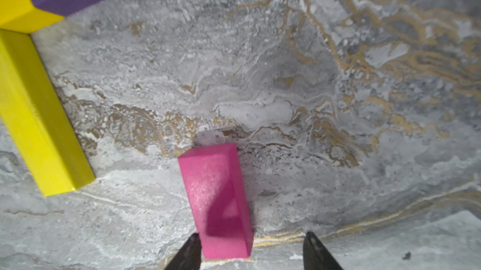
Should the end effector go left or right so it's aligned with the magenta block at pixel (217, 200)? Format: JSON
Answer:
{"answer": "left"}
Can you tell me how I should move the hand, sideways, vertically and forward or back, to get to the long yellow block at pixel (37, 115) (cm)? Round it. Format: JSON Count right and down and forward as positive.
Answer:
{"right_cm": -13, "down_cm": -5, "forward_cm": 4}
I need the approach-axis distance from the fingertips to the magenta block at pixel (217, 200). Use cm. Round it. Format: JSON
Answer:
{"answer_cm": 1}
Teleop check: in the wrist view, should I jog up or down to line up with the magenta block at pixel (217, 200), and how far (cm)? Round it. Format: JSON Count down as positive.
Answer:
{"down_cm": -2}
